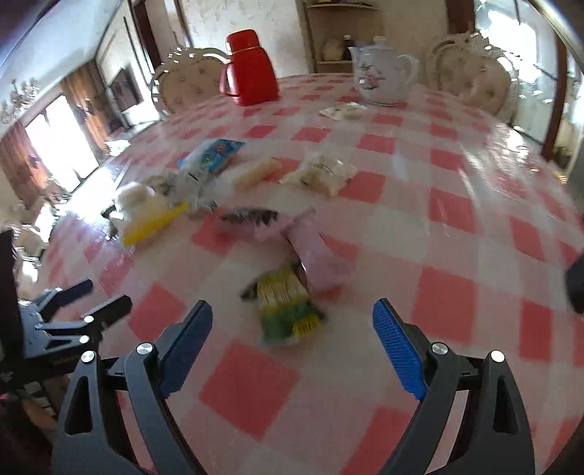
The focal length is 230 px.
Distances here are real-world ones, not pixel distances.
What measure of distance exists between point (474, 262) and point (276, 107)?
1.677ft

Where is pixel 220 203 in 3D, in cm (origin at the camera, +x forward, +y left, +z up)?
(25.5, 8.7, 4.6)

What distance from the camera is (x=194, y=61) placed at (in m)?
0.904

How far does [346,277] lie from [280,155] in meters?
0.222

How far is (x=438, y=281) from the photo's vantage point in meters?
0.149

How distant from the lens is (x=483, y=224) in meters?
0.172

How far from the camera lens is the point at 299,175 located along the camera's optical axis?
0.764 ft

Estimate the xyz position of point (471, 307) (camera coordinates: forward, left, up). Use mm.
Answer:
(127, -138, -51)

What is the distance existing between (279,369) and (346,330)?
0.171 ft

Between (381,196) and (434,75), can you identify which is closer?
(381,196)

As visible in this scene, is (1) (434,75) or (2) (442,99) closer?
(2) (442,99)

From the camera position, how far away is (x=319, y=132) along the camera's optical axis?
1.120 feet

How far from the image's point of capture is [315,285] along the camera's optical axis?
0.147 metres

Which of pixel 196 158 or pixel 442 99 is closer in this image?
pixel 196 158

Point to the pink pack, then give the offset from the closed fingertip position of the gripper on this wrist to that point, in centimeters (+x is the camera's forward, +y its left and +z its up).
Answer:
[318,252], offset (3.0, -1.7, 2.9)

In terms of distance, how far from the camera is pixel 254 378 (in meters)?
0.129

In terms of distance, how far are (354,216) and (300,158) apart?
130 mm

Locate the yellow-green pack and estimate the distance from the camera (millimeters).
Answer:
(287, 305), 142 millimeters

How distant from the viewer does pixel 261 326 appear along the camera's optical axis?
0.505 ft
